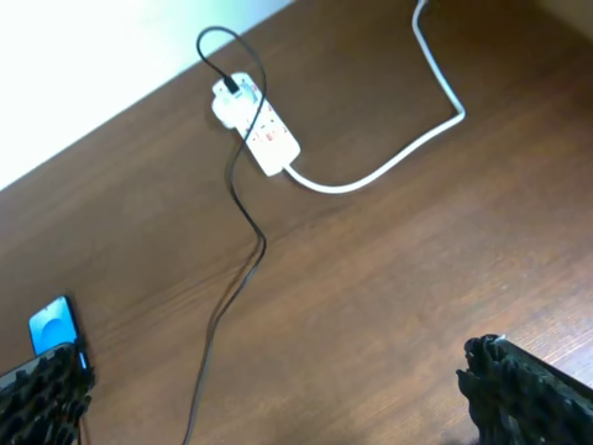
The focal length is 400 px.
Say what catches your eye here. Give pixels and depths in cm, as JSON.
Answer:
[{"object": "socket", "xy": [273, 142], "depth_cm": 60.2}]

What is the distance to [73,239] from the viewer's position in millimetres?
655

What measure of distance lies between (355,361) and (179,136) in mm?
466

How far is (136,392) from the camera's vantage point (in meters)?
0.525

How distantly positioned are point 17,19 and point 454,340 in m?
0.726

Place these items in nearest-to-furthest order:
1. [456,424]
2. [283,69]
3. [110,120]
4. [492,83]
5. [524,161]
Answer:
1. [456,424]
2. [524,161]
3. [492,83]
4. [283,69]
5. [110,120]

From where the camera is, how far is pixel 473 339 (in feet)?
1.506

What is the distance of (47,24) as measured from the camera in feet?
1.894

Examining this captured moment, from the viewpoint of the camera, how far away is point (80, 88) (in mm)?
674

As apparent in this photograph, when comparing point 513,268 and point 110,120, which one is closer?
point 513,268

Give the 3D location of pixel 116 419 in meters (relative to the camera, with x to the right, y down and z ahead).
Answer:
(-0.237, 0.260, 0.516)

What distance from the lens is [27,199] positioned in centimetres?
71.9

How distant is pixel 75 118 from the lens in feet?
2.332

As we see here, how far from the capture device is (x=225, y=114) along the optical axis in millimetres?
614

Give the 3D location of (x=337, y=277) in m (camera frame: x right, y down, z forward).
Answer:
(0.053, 0.071, 0.524)

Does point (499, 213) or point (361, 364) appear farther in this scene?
point (499, 213)

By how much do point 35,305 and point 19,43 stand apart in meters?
0.404

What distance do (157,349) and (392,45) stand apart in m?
0.588
